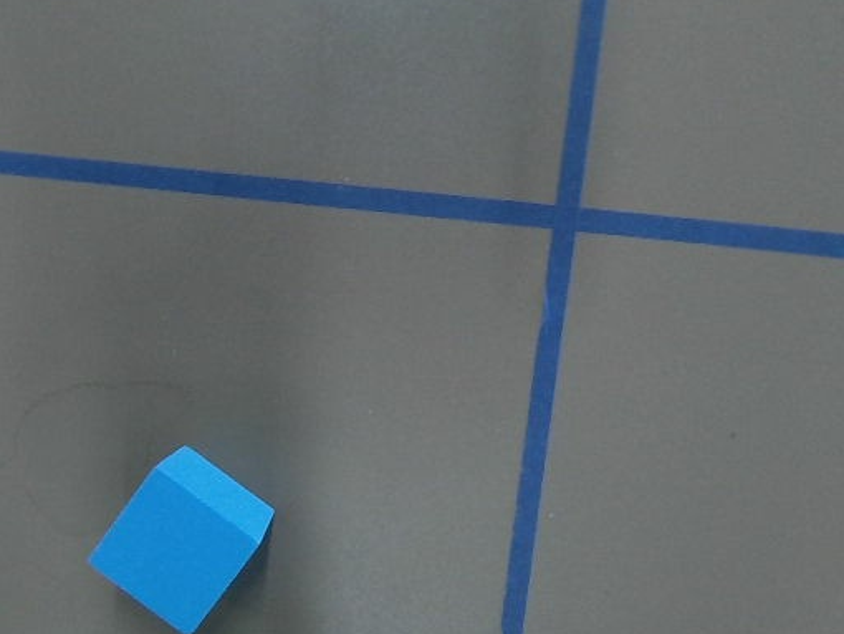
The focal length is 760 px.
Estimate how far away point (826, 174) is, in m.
0.322
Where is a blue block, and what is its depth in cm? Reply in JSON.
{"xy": [189, 530], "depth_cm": 29.3}
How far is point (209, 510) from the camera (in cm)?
29.3
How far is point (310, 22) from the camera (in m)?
0.328
